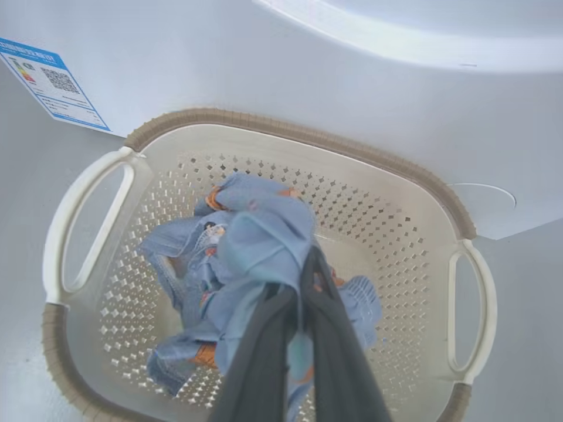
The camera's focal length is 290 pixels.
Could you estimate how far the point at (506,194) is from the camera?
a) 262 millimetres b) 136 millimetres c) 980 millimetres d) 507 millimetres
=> a) 262 millimetres
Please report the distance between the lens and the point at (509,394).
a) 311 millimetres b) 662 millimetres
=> a) 311 millimetres
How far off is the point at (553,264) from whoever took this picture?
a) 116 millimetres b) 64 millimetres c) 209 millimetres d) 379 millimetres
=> d) 379 millimetres
